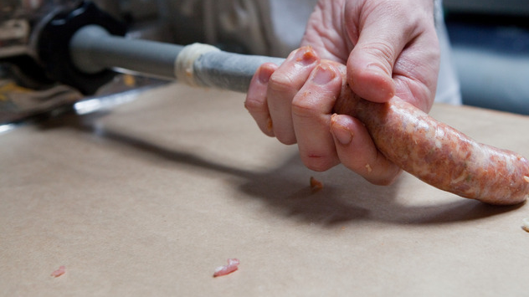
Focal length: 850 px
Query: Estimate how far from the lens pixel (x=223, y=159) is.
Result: 0.598 m
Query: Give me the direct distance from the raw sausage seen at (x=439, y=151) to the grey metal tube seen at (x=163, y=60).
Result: 0.223 m
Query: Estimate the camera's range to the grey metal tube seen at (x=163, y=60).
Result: 0.597 m
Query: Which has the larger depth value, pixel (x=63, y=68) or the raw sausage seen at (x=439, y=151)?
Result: Pixel (x=63, y=68)
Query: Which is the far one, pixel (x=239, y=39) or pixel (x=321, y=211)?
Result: Pixel (x=239, y=39)
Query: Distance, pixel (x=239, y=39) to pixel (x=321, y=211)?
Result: 0.274 m
